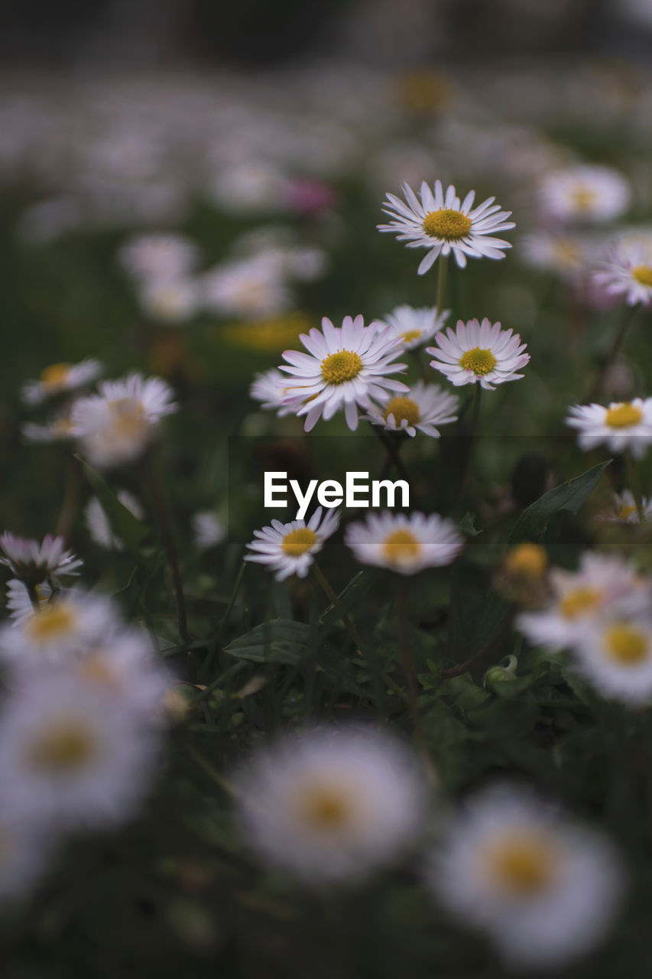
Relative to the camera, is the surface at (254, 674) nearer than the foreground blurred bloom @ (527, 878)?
no
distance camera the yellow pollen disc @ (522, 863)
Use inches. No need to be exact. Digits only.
5
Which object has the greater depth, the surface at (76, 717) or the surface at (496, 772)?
surface at (496, 772)
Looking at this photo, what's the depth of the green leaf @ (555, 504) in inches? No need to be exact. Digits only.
8
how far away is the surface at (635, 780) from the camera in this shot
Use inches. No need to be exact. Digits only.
6
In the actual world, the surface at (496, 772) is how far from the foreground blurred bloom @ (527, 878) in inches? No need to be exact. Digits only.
2
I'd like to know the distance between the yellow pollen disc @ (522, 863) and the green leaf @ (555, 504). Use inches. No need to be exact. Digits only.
3
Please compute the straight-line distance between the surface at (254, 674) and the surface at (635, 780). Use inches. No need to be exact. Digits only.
3
